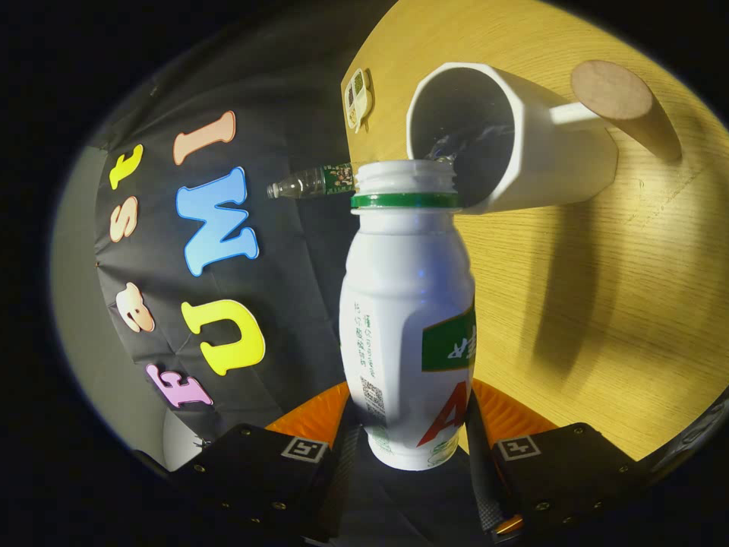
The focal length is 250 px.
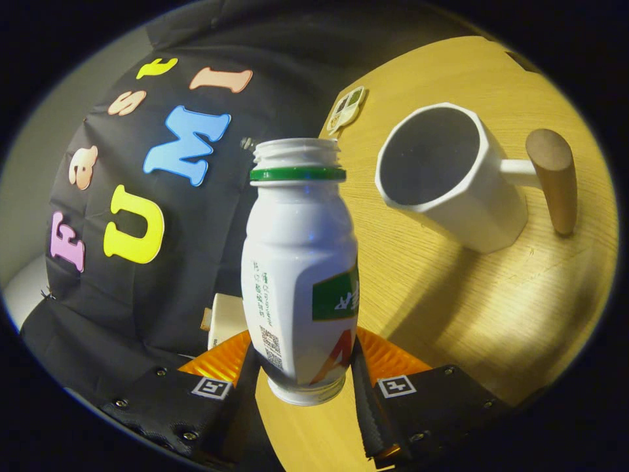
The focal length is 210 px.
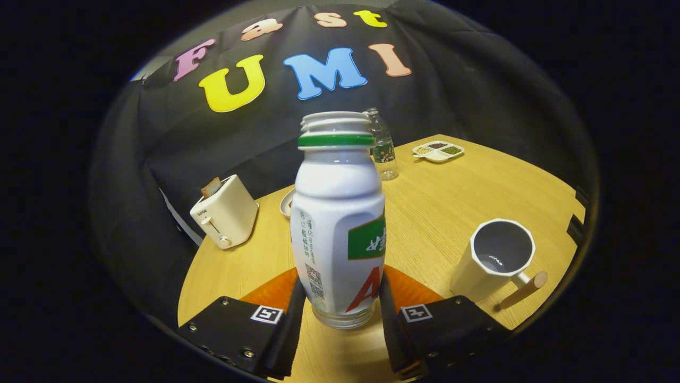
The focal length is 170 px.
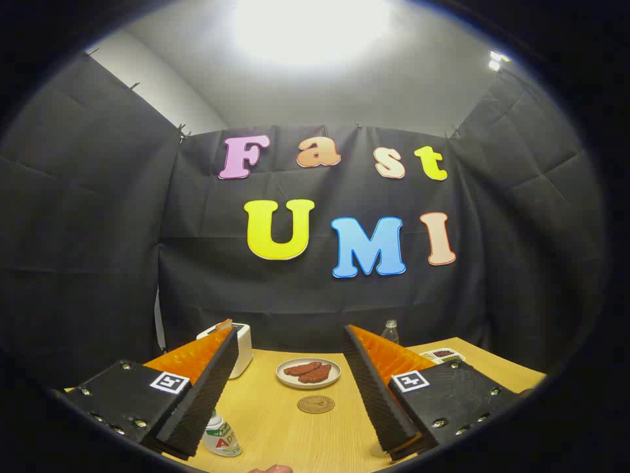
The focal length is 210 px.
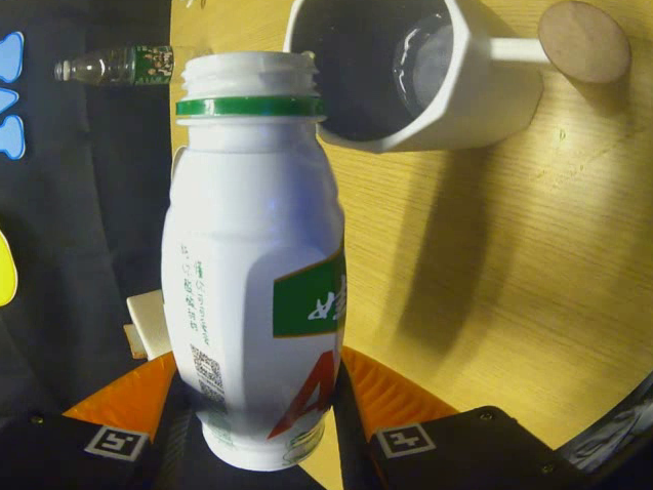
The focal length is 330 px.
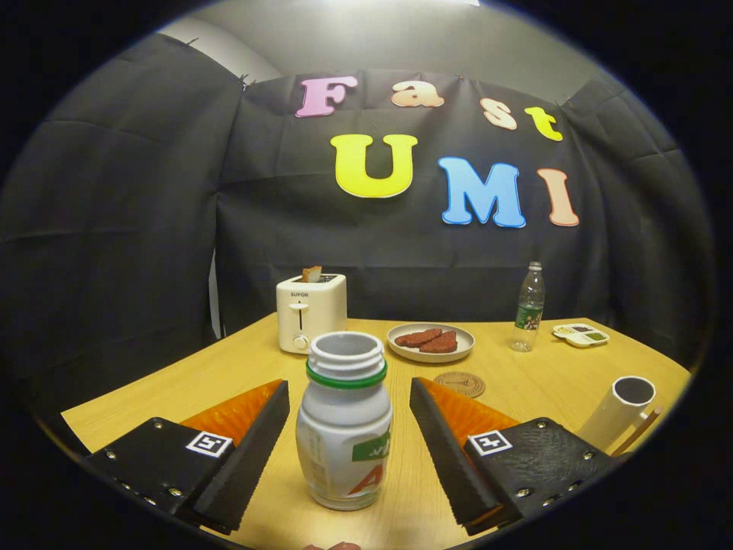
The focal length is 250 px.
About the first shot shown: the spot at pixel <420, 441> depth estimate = 9.0 cm
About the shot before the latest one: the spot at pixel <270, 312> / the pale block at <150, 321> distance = 51.4 cm
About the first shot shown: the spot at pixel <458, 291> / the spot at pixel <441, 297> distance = 0.7 cm
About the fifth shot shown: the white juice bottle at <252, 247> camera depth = 7.3 cm
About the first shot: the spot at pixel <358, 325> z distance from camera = 8.4 cm
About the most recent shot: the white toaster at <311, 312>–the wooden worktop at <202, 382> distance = 25.5 cm
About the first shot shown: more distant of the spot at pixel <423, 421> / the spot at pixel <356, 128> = the spot at pixel <356, 128>
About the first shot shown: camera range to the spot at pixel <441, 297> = 7.3 cm
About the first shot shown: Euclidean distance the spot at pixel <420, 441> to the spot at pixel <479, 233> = 21.7 cm
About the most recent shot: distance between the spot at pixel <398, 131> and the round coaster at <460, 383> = 96.3 cm
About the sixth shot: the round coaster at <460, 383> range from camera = 35.6 cm
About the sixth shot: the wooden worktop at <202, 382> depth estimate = 30.1 cm
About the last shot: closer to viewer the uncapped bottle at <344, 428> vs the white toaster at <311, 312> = the uncapped bottle
